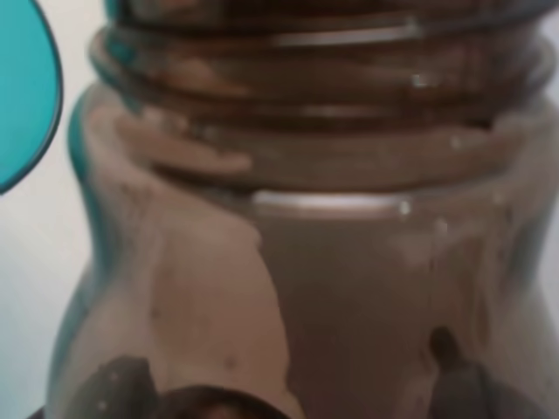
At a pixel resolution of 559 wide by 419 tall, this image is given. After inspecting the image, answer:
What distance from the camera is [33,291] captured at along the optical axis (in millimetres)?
217

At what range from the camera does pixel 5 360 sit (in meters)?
0.205

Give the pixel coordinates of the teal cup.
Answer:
(22, 95)

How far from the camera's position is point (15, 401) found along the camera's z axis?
0.672ft

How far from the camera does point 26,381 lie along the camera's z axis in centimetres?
20.9

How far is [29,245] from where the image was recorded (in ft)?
0.720

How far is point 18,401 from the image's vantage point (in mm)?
206

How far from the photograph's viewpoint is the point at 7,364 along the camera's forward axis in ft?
0.673

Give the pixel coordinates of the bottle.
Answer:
(305, 261)

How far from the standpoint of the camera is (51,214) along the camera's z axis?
0.229 metres
